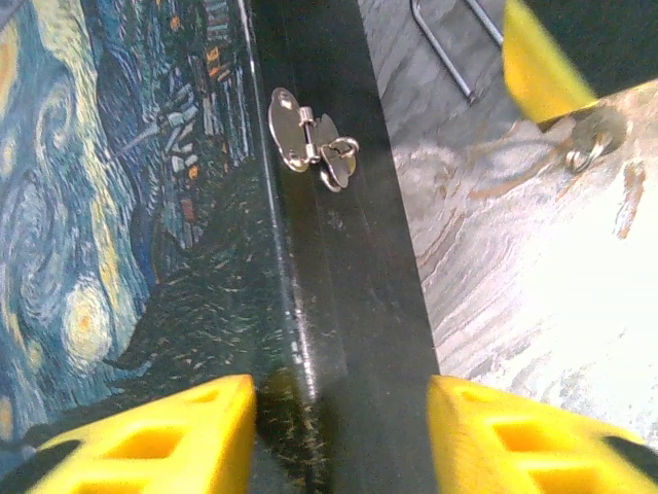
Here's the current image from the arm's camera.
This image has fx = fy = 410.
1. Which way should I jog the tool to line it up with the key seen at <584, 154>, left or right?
From what I can see, right.
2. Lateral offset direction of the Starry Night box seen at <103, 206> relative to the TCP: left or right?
I'm going with left.
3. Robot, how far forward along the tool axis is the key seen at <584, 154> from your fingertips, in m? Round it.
Roughly 0.07m.
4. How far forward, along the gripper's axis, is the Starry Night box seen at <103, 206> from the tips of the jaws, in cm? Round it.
Around 5cm to go.
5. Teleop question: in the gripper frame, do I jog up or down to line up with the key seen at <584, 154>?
It's up in the gripper's frame.
